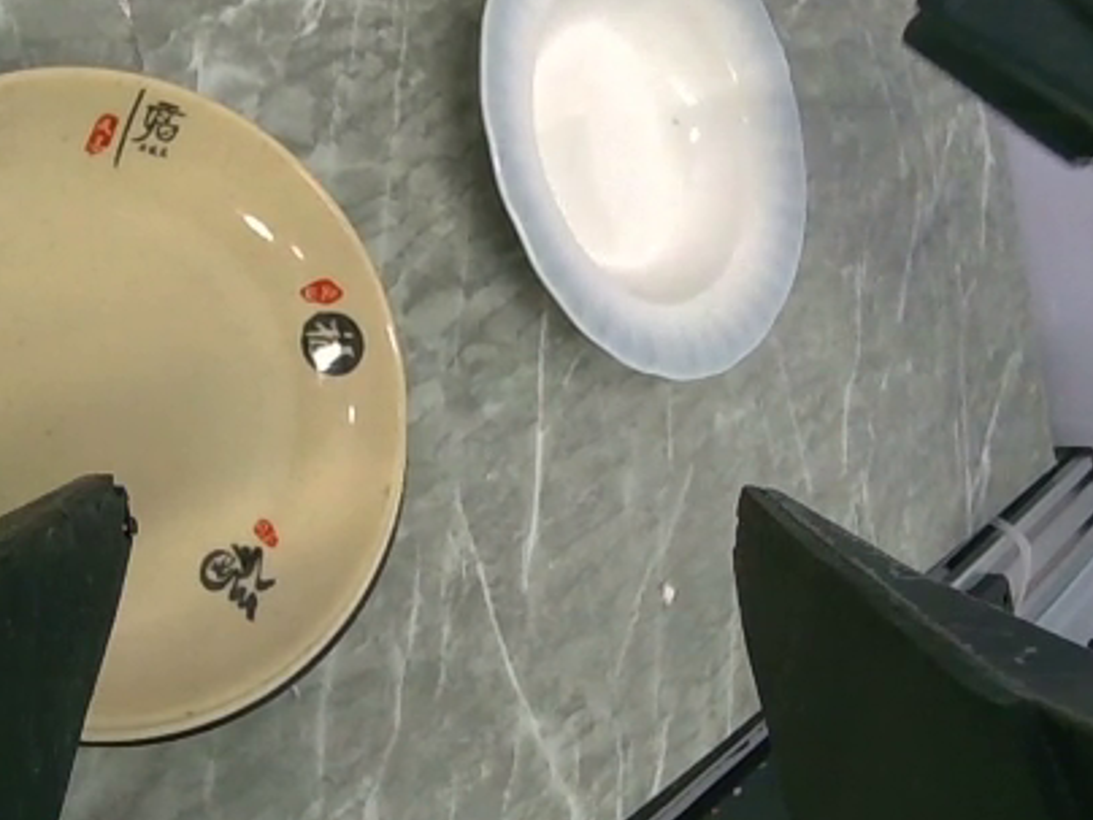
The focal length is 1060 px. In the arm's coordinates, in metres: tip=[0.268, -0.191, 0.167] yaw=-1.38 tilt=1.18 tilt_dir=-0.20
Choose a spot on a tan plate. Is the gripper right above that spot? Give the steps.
Tan plate: pixel (74, 271)
Going straight down, the gripper lands at: (32, 514)
Offset right in the picture: about -0.002 m
Offset up in the picture: about 0.057 m
Picture right, in the arm's axes = (cos(yaw), sin(yaw)) = (cos(-1.38), sin(-1.38)) = (0.190, -0.982)
Picture up, in the arm's axes = (-sin(yaw), cos(yaw)) = (0.982, 0.190)
Move = offset right * picture right + offset up * picture up = -0.002 * (0.190, -0.982) + 0.057 * (0.982, 0.190) = (0.056, 0.013) m
New position = tip + move = (0.268, -0.191) + (0.056, 0.013) = (0.324, -0.178) m
Length of the move = sqrt(0.056^2 + 0.013^2) = 0.057 m
Lined up (within 0.02 m)? 0.057 >= 0.02, so no
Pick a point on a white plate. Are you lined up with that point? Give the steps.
White plate: pixel (631, 60)
Going straight down, the gripper lands at: (32, 514)
Offset right in the picture: about 0.212 m
Offset up in the picture: about 0.181 m
Picture right, in the arm's axes = (cos(yaw), sin(yaw)) = (cos(-1.38), sin(-1.38)) = (0.190, -0.982)
Picture up, in the arm's axes = (-sin(yaw), cos(yaw)) = (0.982, 0.190)
Move = offset right * picture right + offset up * picture up = 0.212 * (0.190, -0.982) + 0.181 * (0.982, 0.190) = (0.218, -0.174) m
New position = tip + move = (0.268, -0.191) + (0.218, -0.174) = (0.486, -0.365) m
Length of the move = sqrt(0.218^2 + (-0.174)^2) = 0.279 m
Lined up (within 0.02 m)? 0.279 >= 0.02, so no
